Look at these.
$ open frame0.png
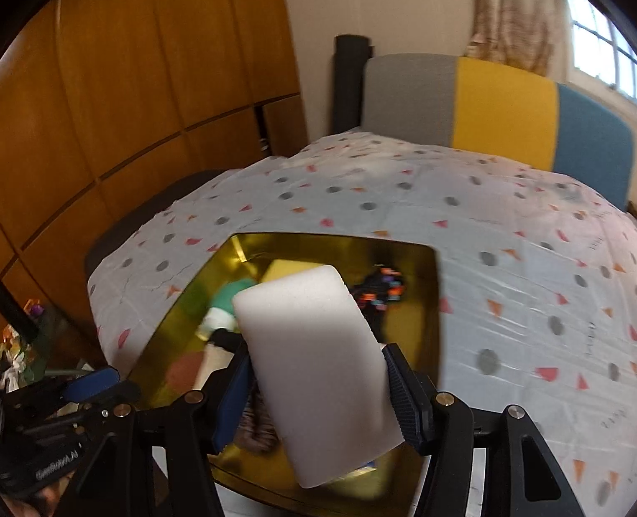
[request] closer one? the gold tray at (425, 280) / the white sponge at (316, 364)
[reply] the white sponge
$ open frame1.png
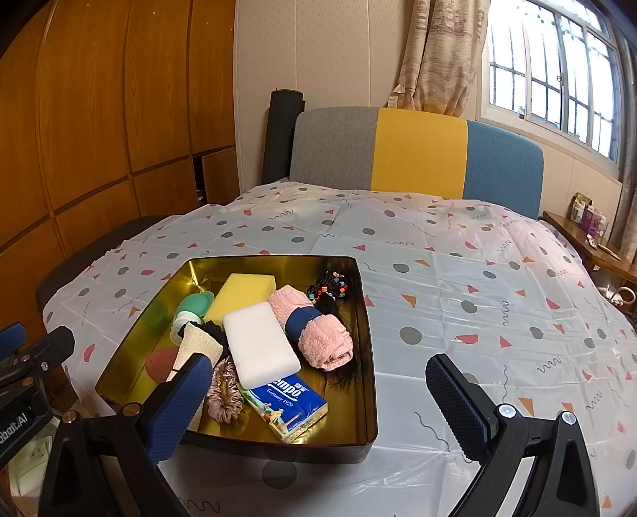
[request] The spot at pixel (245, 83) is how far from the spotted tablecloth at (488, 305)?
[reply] 1607 mm
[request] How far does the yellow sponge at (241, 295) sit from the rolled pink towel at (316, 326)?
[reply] 123 mm
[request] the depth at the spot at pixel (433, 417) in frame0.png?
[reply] 65 mm
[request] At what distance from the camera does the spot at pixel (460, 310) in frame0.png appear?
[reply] 260 mm
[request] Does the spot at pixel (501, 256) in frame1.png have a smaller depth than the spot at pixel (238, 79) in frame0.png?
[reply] yep
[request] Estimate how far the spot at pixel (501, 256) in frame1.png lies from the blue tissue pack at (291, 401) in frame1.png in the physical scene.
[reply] 566 mm
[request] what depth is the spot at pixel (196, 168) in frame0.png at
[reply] 928 mm
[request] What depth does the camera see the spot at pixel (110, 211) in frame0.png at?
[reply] 656 mm
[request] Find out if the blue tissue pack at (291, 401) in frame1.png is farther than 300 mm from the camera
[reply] nope
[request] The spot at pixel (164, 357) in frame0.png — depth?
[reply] 236 mm
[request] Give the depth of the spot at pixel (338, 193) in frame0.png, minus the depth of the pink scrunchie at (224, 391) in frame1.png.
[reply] 285 mm
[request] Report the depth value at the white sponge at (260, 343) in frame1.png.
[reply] 233 mm
